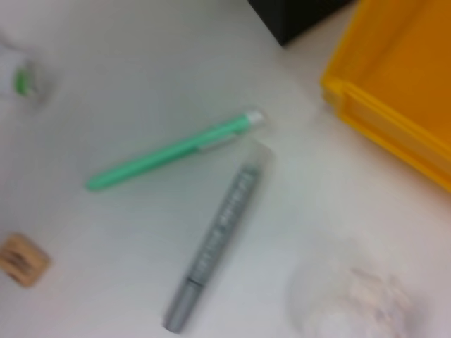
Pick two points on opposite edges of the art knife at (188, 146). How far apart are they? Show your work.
Real span ≈ 13.0 cm
Opposite edges: (88, 188), (262, 116)
Span in the image = sqrt((262 - 88)^2 + (188 - 116)^2) = 188 px
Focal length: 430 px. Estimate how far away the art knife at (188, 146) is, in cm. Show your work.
Depth = focal length * real span / span in the image = 430 * 13.0 / 188 = 29.7 cm
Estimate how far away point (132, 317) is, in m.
0.276
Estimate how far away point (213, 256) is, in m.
0.273
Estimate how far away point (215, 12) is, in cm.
31.3
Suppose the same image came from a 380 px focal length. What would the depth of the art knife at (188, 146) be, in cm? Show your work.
Depth = focal length * real span / span in the image = 380 * 13.0 / 188 = 26.3 cm
